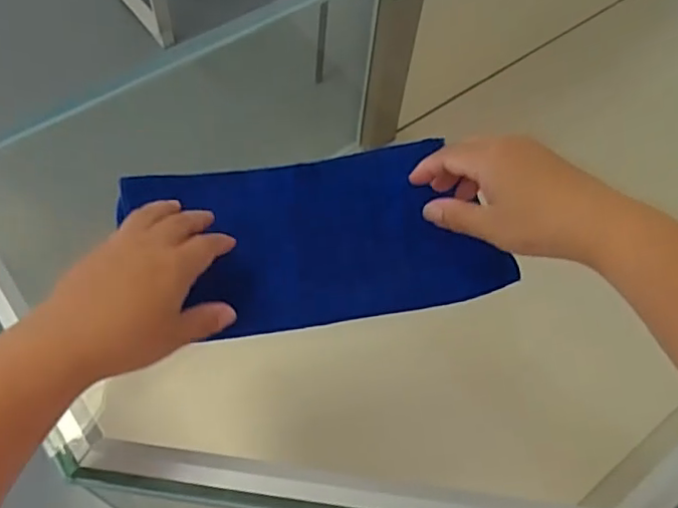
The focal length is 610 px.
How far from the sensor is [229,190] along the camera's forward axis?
471 mm

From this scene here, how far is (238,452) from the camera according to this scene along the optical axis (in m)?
0.716

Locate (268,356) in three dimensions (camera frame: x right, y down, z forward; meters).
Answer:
(-0.085, 0.124, 0.732)

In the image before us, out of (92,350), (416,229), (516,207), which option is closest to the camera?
(92,350)

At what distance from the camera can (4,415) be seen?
27.8 centimetres

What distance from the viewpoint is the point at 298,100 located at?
74.14 inches

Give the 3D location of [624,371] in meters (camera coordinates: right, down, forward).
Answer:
(0.255, 0.106, 0.564)

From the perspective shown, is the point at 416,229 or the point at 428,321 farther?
the point at 428,321

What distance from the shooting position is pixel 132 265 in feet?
1.117

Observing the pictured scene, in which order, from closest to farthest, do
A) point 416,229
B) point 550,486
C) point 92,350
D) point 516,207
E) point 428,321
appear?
point 92,350 → point 516,207 → point 416,229 → point 550,486 → point 428,321

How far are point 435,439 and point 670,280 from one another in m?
0.420

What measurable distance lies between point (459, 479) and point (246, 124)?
4.801 feet

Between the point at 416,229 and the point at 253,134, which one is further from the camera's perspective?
the point at 253,134

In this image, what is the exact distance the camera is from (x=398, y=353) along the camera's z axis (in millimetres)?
722

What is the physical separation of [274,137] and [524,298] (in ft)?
4.628

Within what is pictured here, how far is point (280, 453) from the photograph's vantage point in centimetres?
72.8

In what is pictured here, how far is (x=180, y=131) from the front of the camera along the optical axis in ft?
6.145

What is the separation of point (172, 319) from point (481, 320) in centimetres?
41.4

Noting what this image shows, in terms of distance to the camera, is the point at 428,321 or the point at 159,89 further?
the point at 159,89

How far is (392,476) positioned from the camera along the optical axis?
704mm

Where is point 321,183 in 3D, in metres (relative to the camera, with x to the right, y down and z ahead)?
(-0.014, -0.057, 0.487)

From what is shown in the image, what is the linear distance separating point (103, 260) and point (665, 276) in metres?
0.303

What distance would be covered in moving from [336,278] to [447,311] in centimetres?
27.9
